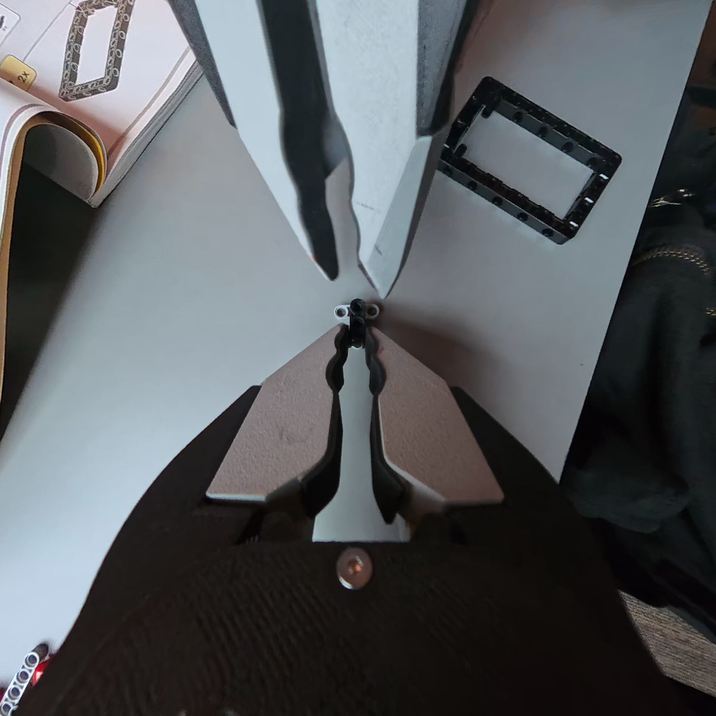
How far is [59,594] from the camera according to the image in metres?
0.152

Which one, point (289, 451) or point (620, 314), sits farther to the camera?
point (620, 314)

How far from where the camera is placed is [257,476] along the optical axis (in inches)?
2.69

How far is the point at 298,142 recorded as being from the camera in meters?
0.100

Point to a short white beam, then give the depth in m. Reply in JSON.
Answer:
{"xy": [341, 311], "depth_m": 0.161}

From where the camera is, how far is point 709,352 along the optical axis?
15.2 centimetres

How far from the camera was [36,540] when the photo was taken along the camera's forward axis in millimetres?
153

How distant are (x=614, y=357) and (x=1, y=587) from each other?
0.344 meters

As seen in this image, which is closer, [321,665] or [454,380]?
[321,665]

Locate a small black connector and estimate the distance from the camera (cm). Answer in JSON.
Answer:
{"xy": [356, 327], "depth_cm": 15.0}

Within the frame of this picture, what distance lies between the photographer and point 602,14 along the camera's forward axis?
0.176 m

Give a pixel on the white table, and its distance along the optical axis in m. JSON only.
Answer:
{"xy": [174, 310], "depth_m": 0.163}

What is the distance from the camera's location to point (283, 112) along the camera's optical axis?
0.090m

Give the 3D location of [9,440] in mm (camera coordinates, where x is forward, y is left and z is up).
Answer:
(157, 182, -43)

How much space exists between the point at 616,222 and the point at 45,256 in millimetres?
315

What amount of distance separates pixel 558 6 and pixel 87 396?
34.6cm

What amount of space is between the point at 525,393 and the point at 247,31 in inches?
7.04

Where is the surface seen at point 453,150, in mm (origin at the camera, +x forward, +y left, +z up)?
(164, -52, 113)

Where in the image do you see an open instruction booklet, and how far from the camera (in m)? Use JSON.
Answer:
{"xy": [116, 77], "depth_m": 0.167}

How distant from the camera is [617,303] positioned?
169mm

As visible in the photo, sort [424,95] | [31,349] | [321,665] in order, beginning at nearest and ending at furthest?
[321,665] → [424,95] → [31,349]
